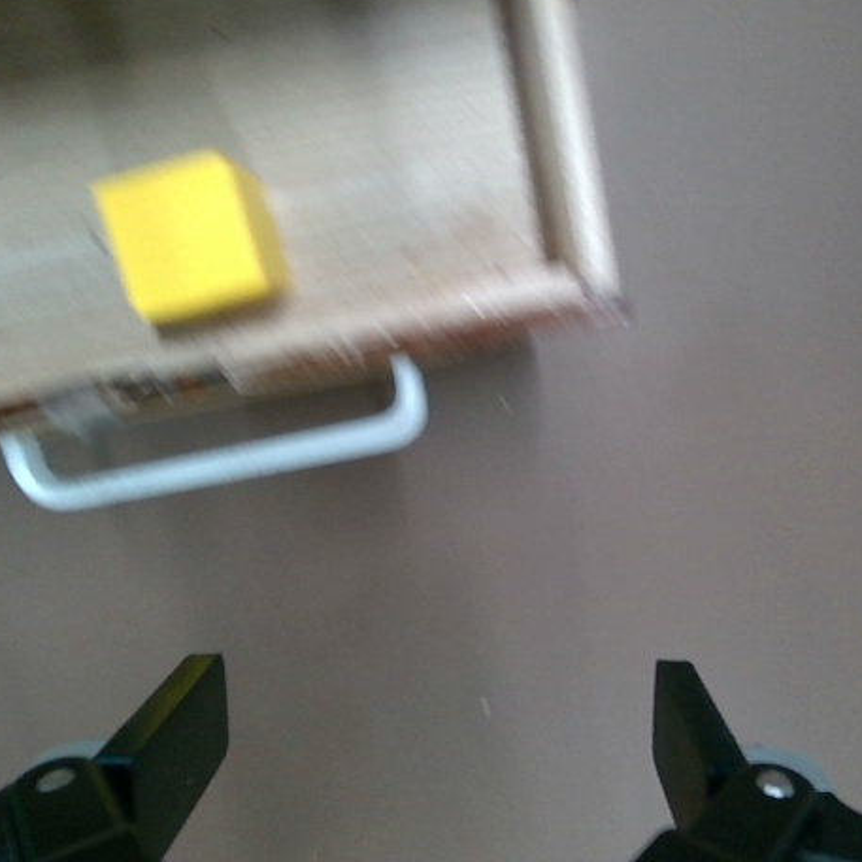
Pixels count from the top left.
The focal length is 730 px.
How far off is the white bar handle at (374, 436) from the hand's fingertips?
A. 3.4 inches
B. 5.6 inches
C. 9.3 inches
D. 2.0 inches
B.
In the photo, does the yellow block at (191, 229) appear to the left of the hand?
A. No
B. Yes
B.
Forward gap along the approach axis between gripper tips and the yellow block at (191, 229)?
A. 4.4 inches
B. 2.5 inches
A.
